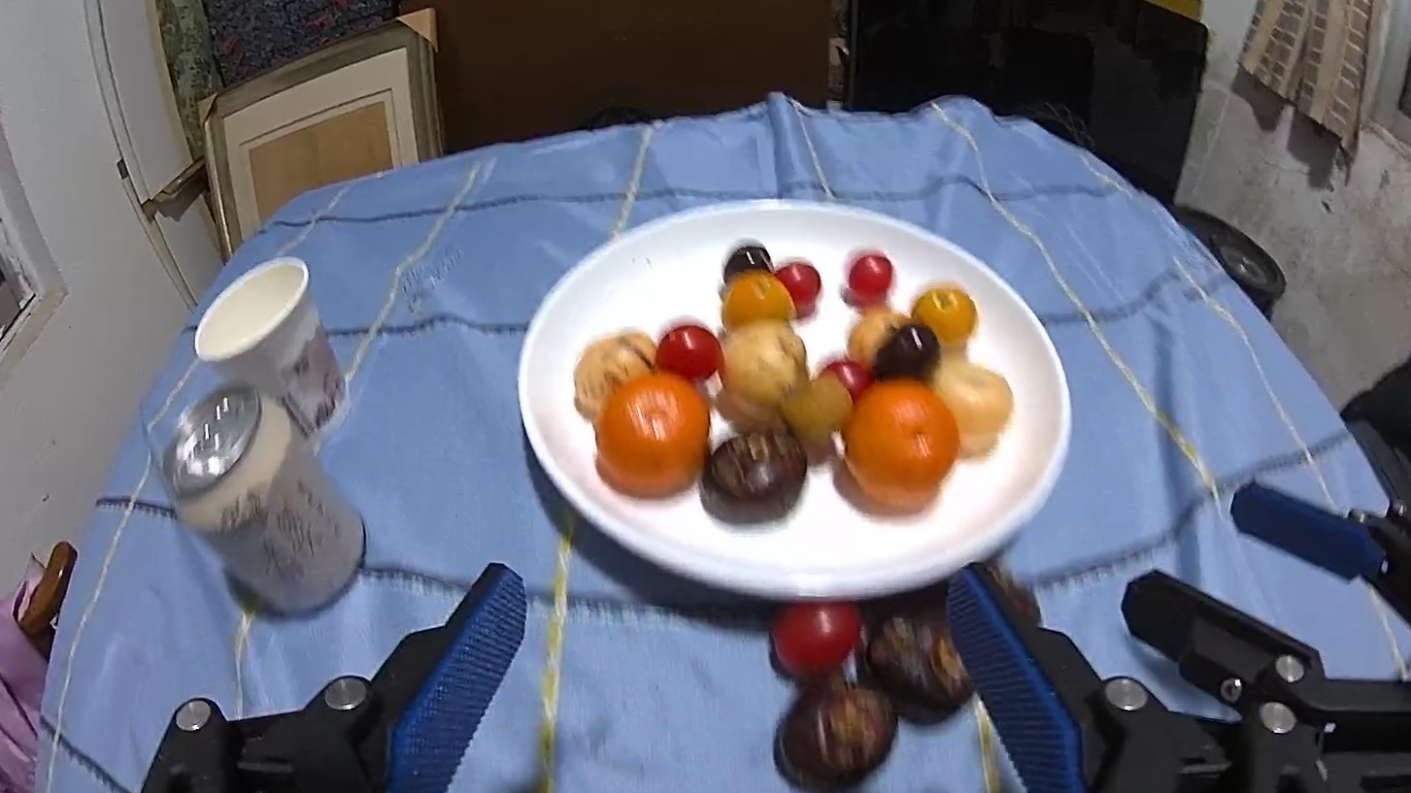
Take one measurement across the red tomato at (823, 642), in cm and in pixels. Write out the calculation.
True size ~ 3.0 cm
Opposite edges: (770, 644), (860, 642)
Size in pixels = sqrt((860 - 770)**2 + (644 - 642)**2) = 90 px
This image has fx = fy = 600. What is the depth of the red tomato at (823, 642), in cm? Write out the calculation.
Distance from the camera = focal length * true size / size in pixels = 600 * 3.0 / 90 = 20.0 cm
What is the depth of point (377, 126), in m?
0.98
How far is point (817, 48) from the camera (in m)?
1.08
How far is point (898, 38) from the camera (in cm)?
101.6
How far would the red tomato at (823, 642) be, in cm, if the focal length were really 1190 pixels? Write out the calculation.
Distance from the camera = focal length * true size / size in pixels = 1190 * 3.0 / 90 = 39.7 cm
